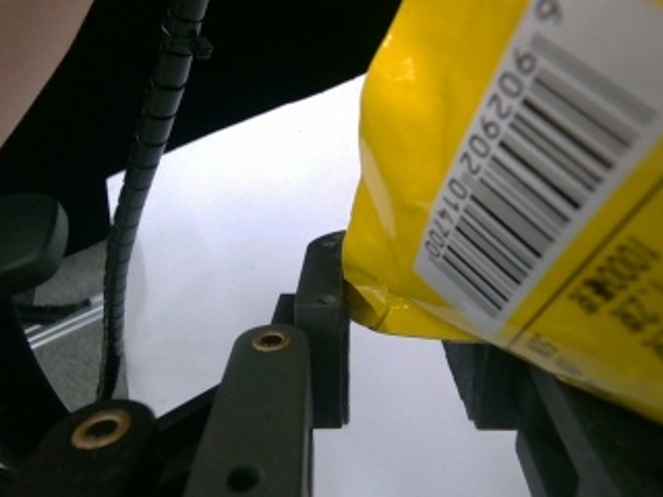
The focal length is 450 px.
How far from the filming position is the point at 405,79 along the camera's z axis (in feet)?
0.20

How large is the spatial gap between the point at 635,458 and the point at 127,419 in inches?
2.52

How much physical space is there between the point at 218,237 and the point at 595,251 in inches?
11.95

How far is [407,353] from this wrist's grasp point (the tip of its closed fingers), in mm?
133

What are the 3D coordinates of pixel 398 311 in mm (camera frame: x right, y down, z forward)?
(13, 12, 83)

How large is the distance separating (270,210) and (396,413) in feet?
0.59

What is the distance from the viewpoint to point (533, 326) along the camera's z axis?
59 millimetres

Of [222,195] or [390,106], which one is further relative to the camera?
[222,195]

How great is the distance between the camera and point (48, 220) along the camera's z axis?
0.969ft

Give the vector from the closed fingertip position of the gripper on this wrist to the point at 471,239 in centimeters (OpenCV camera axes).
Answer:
(0.3, -0.8, -5.1)

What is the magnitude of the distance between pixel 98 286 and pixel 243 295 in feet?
3.84

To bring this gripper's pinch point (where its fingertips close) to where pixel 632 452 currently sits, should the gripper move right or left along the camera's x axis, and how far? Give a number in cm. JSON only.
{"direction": "right", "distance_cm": 2.0}

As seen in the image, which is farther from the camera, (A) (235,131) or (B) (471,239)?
(A) (235,131)

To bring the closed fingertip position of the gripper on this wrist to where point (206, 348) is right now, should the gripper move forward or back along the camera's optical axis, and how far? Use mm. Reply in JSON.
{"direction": "forward", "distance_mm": 155}

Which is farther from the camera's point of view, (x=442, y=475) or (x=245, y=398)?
(x=442, y=475)

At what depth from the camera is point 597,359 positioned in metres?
0.07

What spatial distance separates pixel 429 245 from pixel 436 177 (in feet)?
0.04

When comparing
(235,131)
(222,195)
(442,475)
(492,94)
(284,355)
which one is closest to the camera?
(492,94)

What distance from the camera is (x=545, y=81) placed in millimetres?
45

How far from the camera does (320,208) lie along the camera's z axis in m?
0.33

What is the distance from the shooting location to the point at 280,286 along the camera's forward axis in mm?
285

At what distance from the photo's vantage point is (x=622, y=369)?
6.1cm

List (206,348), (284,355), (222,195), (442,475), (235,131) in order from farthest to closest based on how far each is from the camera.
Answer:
(235,131) > (222,195) > (206,348) > (442,475) > (284,355)

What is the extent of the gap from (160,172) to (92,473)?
386mm

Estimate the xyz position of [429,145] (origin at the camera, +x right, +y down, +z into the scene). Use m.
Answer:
(0.013, -0.014, 0.060)

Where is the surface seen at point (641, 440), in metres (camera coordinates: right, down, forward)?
(0.038, 0.024, 0.053)

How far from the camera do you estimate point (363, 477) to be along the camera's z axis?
0.650ft
